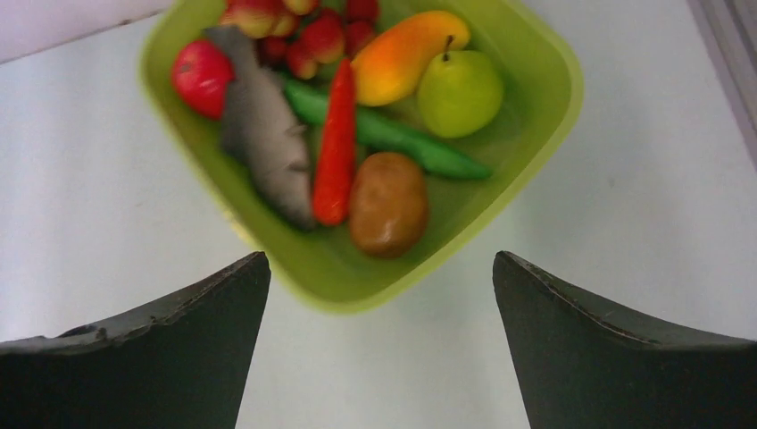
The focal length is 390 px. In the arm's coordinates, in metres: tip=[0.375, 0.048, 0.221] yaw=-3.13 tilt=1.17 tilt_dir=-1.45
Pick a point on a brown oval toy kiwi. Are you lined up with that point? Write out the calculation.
Brown oval toy kiwi: pixel (387, 205)
Where the gripper would land if lowered vertically: (437, 294)
Offset right in the image ≈ -0.030 m
Offset up in the image ≈ 0.065 m
Image right, in the arm's axes = (cos(yaw), sin(yaw)) = (cos(-3.13), sin(-3.13)) = (-1.000, -0.012)
Image up, in the arm's axes = (-sin(yaw), cos(yaw)) = (0.012, -1.000)
Move = offset right · image right + offset up · image up = -0.030 · (-1.000, -0.012) + 0.065 · (0.012, -1.000) = (0.031, -0.065) m
New position = tip + move = (0.375, 0.048) + (0.031, -0.065) = (0.406, -0.017) m
Distance to move = √(0.031² + (-0.065)²) = 0.072 m
Lined up (within 0.02 m)? 0.072 ≥ 0.02, so no
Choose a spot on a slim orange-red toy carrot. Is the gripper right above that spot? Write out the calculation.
Slim orange-red toy carrot: pixel (336, 144)
Where the gripper would land if lowered vertically: (437, 294)
Offset right in the image ≈ -0.079 m
Offset up in the image ≈ 0.128 m
Image right, in the arm's axes = (cos(yaw), sin(yaw)) = (cos(-3.13), sin(-3.13)) = (-1.000, -0.012)
Image up, in the arm's axes = (-sin(yaw), cos(yaw)) = (0.012, -1.000)
Move = offset right · image right + offset up · image up = -0.079 · (-1.000, -0.012) + 0.128 · (0.012, -1.000) = (0.081, -0.127) m
New position = tip + move = (0.375, 0.048) + (0.081, -0.127) = (0.456, -0.079) m
Distance to move = √(0.081² + (-0.127)²) = 0.151 m
Lined up (within 0.02 m)? 0.151 ≥ 0.02, so no
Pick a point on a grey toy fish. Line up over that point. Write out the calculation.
Grey toy fish: pixel (263, 135)
Where the gripper would land if lowered vertically: (437, 294)
Offset right in the image ≈ -0.147 m
Offset up in the image ≈ 0.141 m
Image right, in the arm's axes = (cos(yaw), sin(yaw)) = (cos(-3.13), sin(-3.13)) = (-1.000, -0.012)
Image up, in the arm's axes = (-sin(yaw), cos(yaw)) = (0.012, -1.000)
Move = offset right · image right + offset up · image up = -0.147 · (-1.000, -0.012) + 0.141 · (0.012, -1.000) = (0.149, -0.139) m
New position = tip + move = (0.375, 0.048) + (0.149, -0.139) = (0.524, -0.091) m
Distance to move = √(0.149² + (-0.139)²) = 0.204 m
Lined up before the move (within 0.02 m)? 0.204 ≥ 0.02, so no
